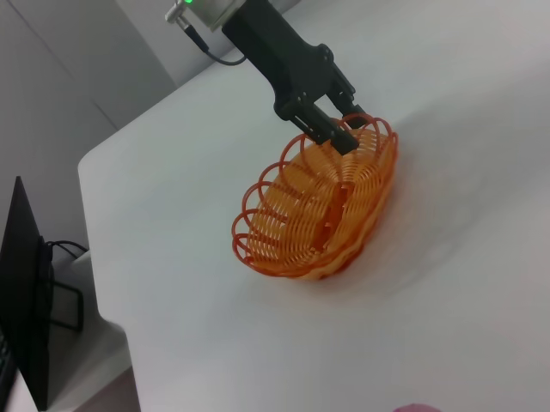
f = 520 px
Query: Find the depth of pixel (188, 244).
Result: Roughly 533 millimetres
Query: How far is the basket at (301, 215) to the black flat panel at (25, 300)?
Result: Roughly 566 millimetres
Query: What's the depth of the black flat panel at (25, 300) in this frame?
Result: Roughly 808 millimetres
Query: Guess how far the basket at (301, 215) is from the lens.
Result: Roughly 443 millimetres
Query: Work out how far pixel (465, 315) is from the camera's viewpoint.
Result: Roughly 329 millimetres
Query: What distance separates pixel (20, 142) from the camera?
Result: Roughly 1070 millimetres
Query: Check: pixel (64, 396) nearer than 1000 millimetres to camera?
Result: Yes
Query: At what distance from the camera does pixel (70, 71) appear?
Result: Roughly 1004 millimetres
